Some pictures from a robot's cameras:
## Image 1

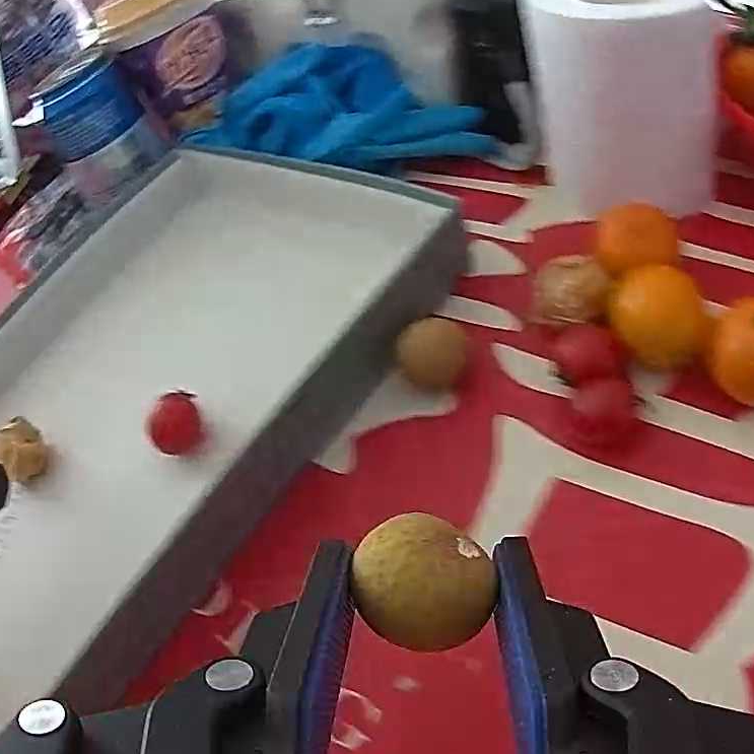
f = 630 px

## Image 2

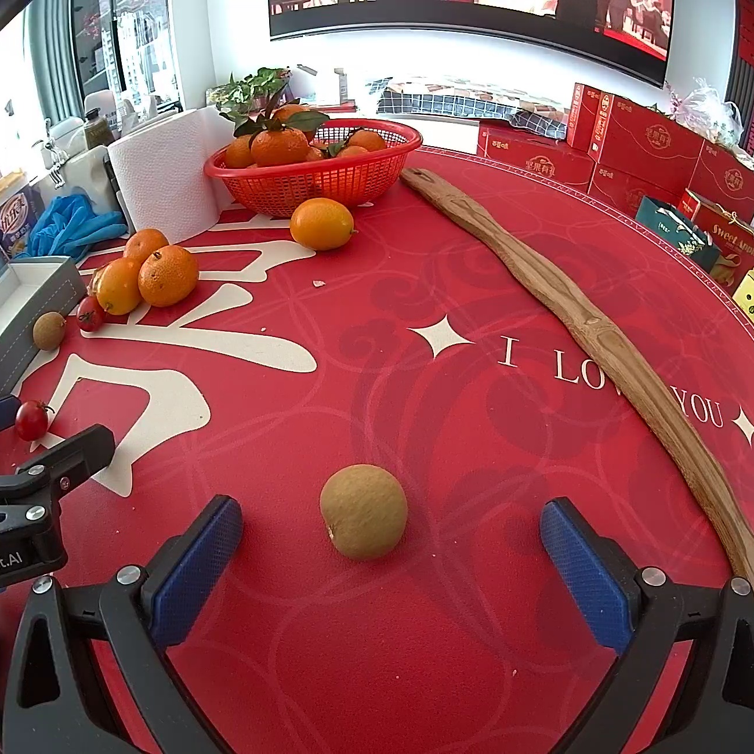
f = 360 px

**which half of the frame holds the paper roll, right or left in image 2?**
left

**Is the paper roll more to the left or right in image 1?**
right

